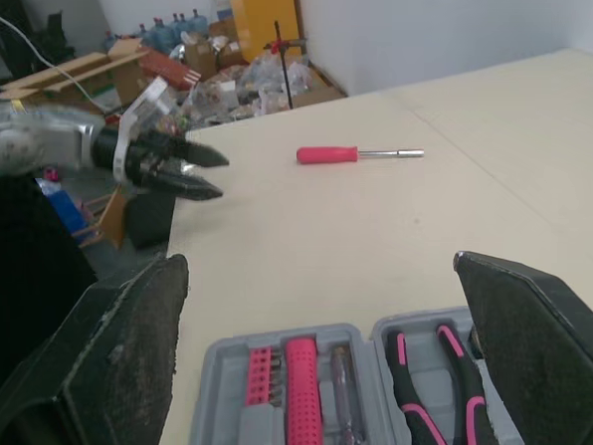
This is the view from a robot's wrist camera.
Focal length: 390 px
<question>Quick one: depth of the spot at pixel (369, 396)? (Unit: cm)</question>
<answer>approximately 25.2 centimetres</answer>
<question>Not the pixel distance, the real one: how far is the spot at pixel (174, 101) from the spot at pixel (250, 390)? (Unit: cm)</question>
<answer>approximately 33.7 centimetres</answer>
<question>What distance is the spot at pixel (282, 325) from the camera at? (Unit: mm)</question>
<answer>approximately 335 millimetres</answer>
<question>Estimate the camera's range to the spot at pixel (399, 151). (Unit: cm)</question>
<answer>approximately 53.3 centimetres</answer>
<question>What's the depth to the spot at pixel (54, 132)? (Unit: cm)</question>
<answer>approximately 39.6 centimetres</answer>
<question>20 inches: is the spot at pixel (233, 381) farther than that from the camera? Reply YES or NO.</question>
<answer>NO</answer>
